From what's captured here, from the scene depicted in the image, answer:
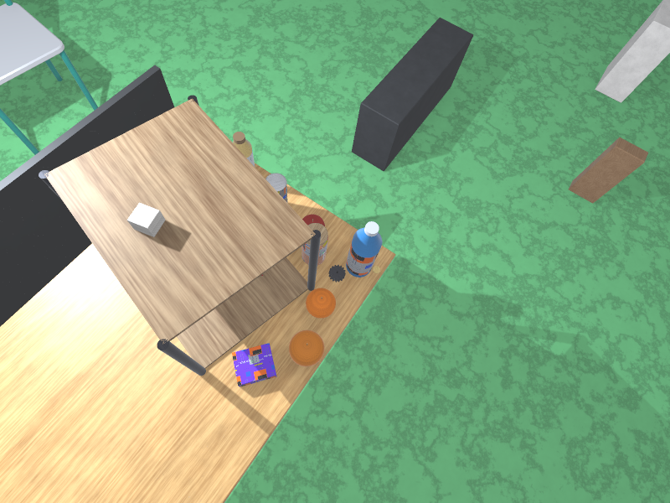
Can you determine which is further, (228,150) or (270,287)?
(270,287)

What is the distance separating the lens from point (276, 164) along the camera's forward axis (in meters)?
2.268

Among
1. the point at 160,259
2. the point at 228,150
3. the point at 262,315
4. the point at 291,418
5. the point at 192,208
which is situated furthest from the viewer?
the point at 291,418

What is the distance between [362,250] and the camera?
0.914 meters

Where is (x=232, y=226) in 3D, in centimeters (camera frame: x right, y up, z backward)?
(-18.9, 4.6, -75.3)

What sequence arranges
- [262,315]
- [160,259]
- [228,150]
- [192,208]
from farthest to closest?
1. [262,315]
2. [228,150]
3. [192,208]
4. [160,259]

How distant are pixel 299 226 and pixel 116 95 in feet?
2.189

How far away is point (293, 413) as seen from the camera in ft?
5.733

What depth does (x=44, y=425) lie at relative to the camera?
85.3 cm

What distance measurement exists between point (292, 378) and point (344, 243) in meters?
0.367

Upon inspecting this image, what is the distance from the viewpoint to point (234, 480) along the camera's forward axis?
0.841 meters

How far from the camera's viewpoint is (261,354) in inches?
36.21

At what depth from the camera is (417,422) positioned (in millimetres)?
1774

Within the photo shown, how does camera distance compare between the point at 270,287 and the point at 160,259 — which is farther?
the point at 270,287

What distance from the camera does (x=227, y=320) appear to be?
0.968 m

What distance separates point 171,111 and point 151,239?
0.297 m

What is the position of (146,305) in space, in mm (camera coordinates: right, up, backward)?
(-313, -90, -680)

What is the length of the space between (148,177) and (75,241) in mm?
586

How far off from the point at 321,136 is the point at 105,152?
1.692m

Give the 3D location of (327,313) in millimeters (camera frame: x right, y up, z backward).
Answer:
(-17, -146, -956)

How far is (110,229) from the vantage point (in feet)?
2.398

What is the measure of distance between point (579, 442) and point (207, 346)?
1.729 meters

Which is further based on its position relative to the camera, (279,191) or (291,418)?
(291,418)
